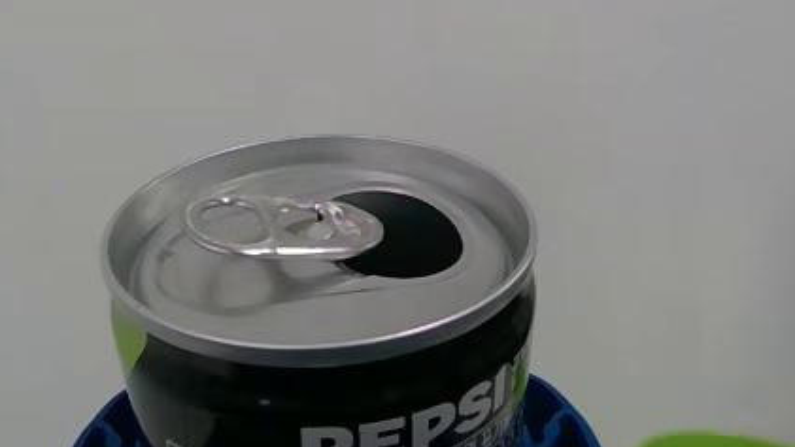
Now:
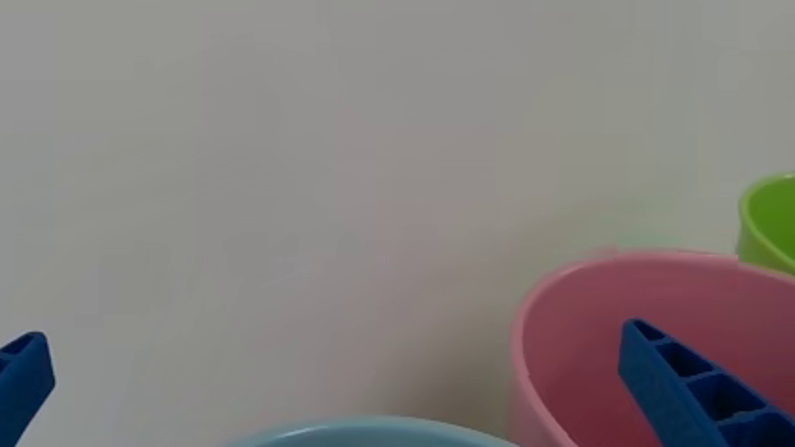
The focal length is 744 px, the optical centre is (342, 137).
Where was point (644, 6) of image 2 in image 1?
[545, 296]
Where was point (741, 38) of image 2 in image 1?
[630, 315]
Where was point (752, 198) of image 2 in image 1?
out of view
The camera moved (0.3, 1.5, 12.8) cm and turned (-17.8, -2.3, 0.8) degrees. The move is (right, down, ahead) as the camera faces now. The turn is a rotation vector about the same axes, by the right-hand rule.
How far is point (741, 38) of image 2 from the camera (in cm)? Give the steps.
Match in image 1: (630, 315)
Lens distortion: small
Corrected for the turn = (630, 315) rotated by (17.8, 2.3, -0.8) degrees = (658, 77)
Disparity in x = 658 - 741 = -83 px
Pixels from centre = 658 - 342 = 316 px
Depth = (focal length * move right - pixels from centre * move ahead) / disparity = (744 * 0.3 - 316 * 12.8) / (-83) = (223.2 - 4044.8) / (-83) = -3821.6 / (-83) = 46.0 cm
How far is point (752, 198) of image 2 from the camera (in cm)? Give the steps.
Match in image 1: out of view, so can't triangulate
Estimated depth ≈ 38.8 cm
